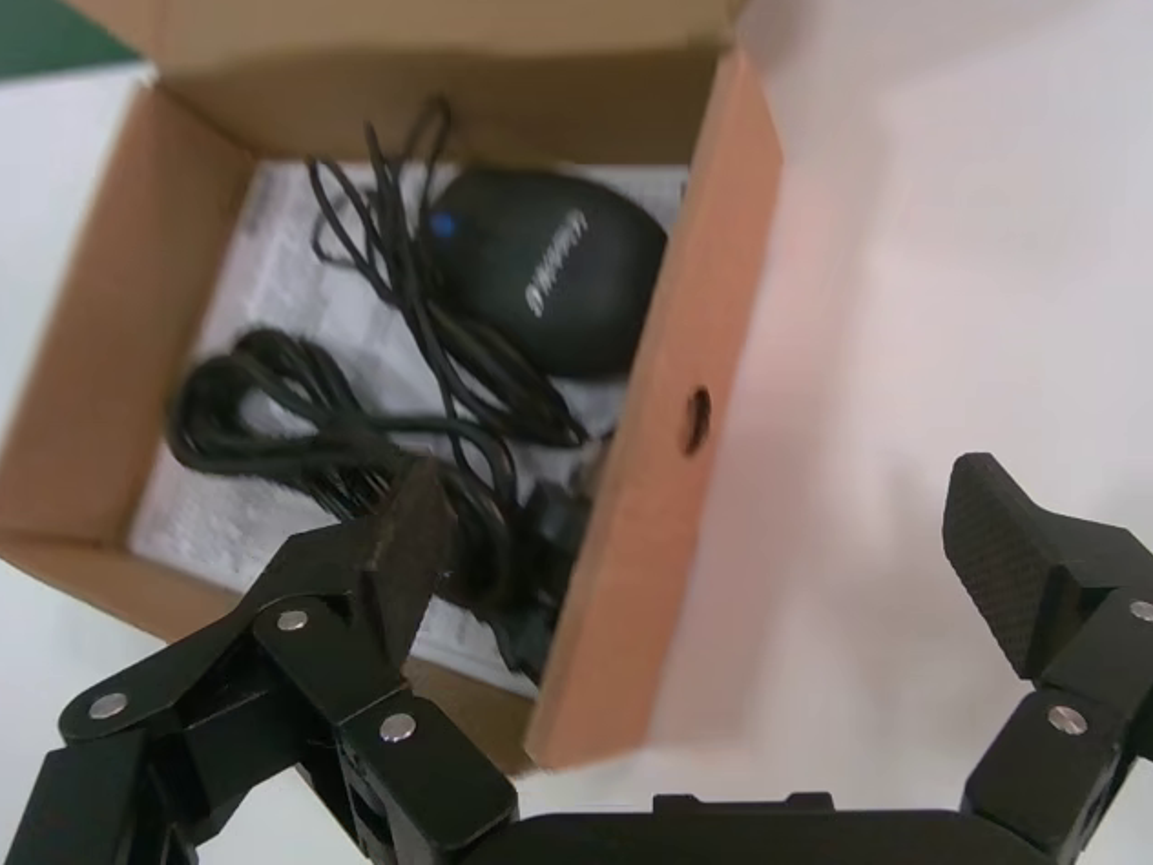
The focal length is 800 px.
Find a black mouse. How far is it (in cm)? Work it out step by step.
Pixel: (542, 243)
Edges: (513, 344), (563, 176)
Size in pixels = sqrt((563 - 513)^2 + (344 - 176)^2) = 175 px
Physical size: about 5.4 cm
Depth = focal length * physical size / size in pixels = 800 * 5.4 / 175 = 24.7 cm
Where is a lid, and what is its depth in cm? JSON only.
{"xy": [194, 26], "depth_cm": 29.0}
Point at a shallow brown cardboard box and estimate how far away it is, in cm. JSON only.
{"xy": [592, 75], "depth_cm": 23.4}
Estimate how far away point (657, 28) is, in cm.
21.5
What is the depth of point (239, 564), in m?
0.298
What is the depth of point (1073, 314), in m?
0.209
